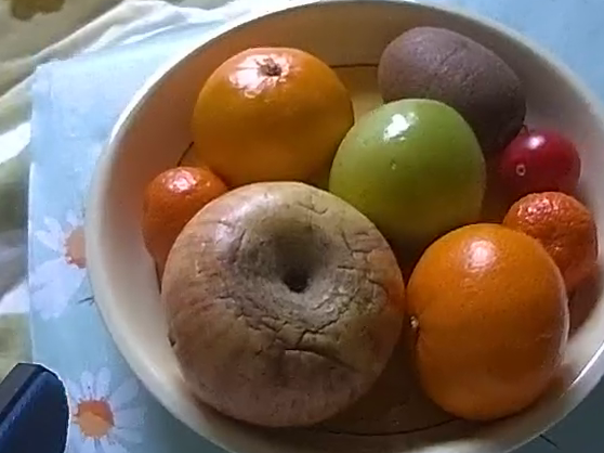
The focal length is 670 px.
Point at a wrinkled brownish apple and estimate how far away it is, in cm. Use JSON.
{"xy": [279, 283], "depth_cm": 17.7}
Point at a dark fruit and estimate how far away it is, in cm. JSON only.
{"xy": [430, 63], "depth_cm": 25.5}
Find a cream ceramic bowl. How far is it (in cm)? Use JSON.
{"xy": [394, 435], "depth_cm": 20.0}
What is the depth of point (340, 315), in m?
0.173
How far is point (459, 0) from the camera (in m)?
0.340
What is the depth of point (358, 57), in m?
0.295
